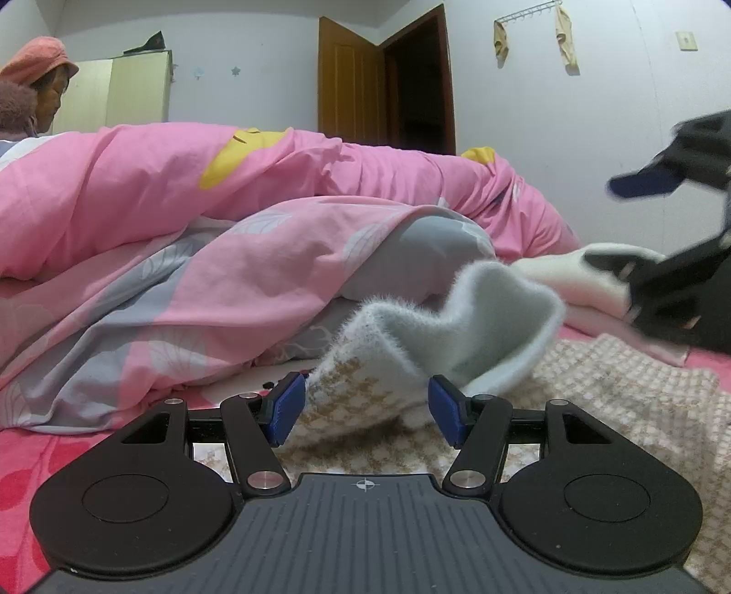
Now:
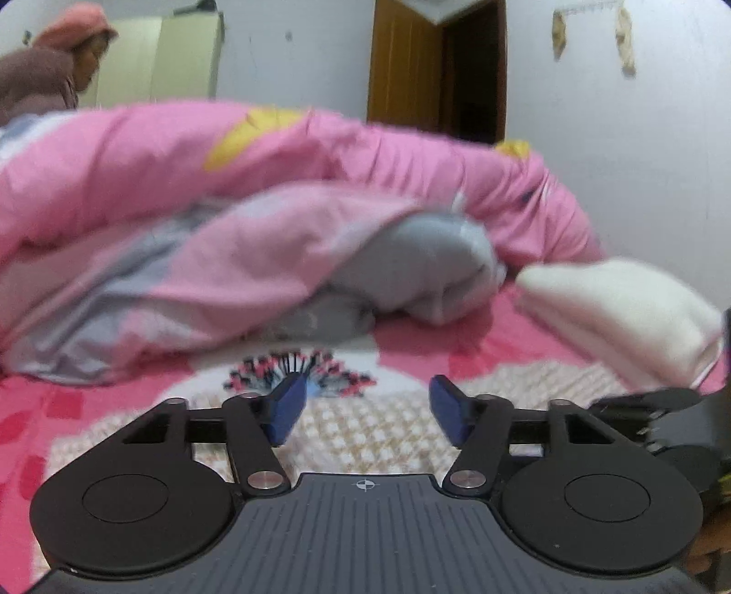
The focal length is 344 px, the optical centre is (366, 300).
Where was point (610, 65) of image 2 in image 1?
[554, 65]
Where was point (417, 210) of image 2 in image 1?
[420, 212]
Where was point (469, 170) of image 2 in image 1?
[446, 176]
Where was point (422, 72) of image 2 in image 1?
[368, 94]
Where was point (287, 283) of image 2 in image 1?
[300, 297]
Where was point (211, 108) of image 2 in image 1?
[198, 126]
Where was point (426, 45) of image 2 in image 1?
[369, 67]
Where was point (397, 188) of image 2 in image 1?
[386, 198]
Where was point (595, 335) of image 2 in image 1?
[593, 311]
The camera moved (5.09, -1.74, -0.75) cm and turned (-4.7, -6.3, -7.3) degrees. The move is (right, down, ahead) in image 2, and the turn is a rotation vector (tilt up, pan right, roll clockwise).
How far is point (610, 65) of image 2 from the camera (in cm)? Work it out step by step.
In image 1: (554, 65)
Lens distortion: too large to triangulate
Estimated depth ~ 93.8 cm
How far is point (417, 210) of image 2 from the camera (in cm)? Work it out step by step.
In image 1: (420, 212)
Lens distortion: small
With the camera's turn undone = (420, 212) rotated by (4.7, 6.3, 7.3) degrees = (475, 189)
Disparity in x = 475 - 417 = 58 px
Pixels from centre = 475 - 366 = 109 px
Depth = (focal length * move right - pixels from centre * move ahead) / disparity = (344 * 5.09 - 109 * (-0.75)) / 58 = (1750.96 - (-81.75)) / 58 = 1832.71 / 58 = 31.6 cm
